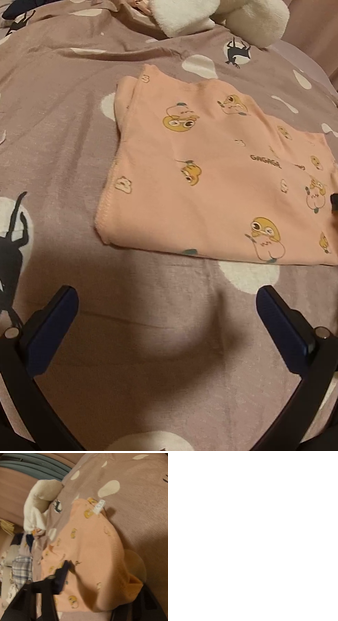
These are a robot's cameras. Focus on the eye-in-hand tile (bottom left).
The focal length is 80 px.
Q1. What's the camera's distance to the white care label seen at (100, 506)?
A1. 4.4 inches

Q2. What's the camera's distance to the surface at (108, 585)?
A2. 2.3 inches

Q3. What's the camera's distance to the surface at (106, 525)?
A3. 3.7 inches

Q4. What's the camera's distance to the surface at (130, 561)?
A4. 3.0 inches

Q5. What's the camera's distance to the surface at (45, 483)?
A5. 12.9 inches

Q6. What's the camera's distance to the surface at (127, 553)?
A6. 3.3 inches

